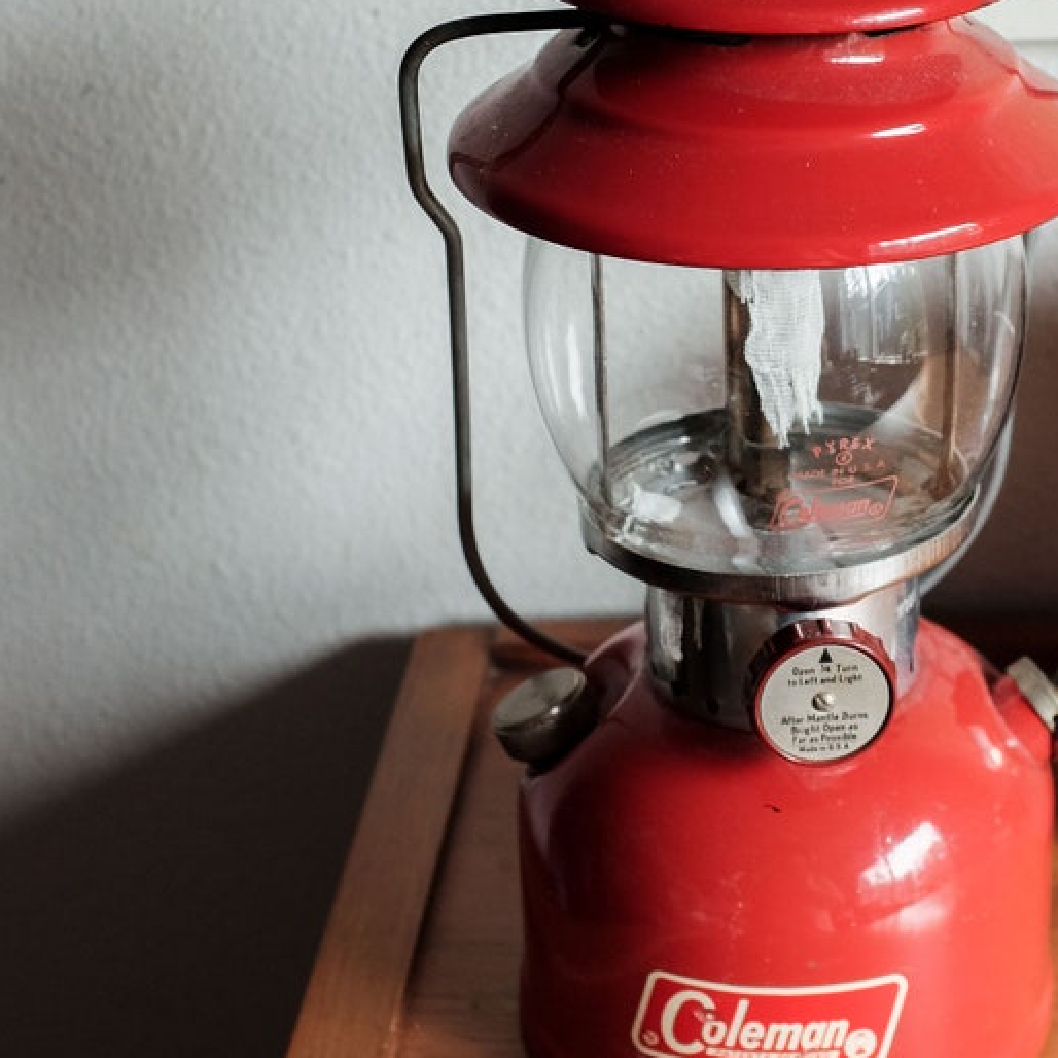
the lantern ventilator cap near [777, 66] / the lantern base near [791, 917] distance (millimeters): 208
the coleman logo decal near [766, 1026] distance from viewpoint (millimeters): 759
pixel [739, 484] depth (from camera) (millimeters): 783
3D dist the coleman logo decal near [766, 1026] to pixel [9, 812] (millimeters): 338
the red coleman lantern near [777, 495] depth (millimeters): 778
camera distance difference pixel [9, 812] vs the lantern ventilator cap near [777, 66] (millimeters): 298
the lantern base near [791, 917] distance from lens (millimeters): 752
